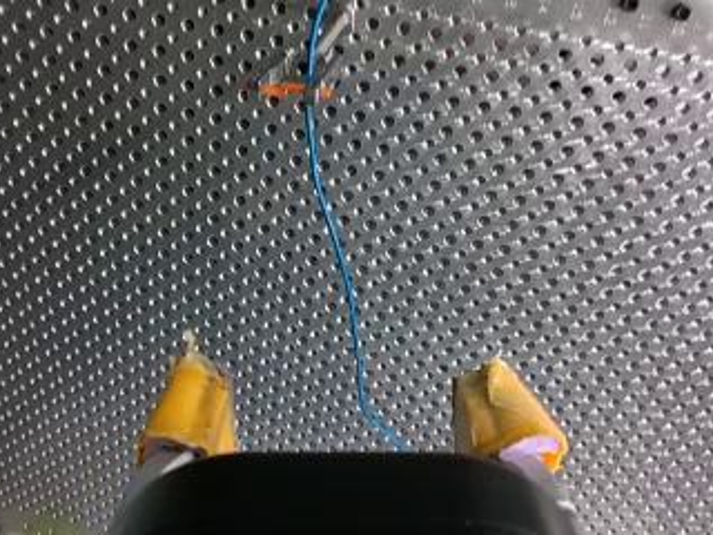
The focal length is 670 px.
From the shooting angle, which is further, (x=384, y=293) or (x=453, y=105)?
(x=384, y=293)

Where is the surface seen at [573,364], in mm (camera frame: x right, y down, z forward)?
(173, 77, 539)

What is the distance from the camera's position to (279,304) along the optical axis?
546mm

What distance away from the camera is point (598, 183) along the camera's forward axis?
1.516 feet

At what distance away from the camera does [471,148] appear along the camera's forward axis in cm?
46.1

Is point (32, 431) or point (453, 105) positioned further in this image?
point (32, 431)

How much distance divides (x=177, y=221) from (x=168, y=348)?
12.8 centimetres

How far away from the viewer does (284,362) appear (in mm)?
578

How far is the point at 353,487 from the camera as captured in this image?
0.080 metres

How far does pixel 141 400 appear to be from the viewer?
2.045ft

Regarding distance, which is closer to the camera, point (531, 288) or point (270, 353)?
point (531, 288)

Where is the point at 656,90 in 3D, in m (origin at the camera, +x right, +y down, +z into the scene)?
(0.185, -0.110, 0.427)

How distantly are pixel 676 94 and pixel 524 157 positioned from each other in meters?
0.096

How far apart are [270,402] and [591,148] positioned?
34.3 centimetres

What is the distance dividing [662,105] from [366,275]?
0.758 ft

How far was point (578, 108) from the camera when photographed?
1.440ft

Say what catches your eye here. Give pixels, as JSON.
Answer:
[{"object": "blue cable", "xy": [333, 226]}]

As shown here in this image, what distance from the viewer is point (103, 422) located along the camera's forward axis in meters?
0.645
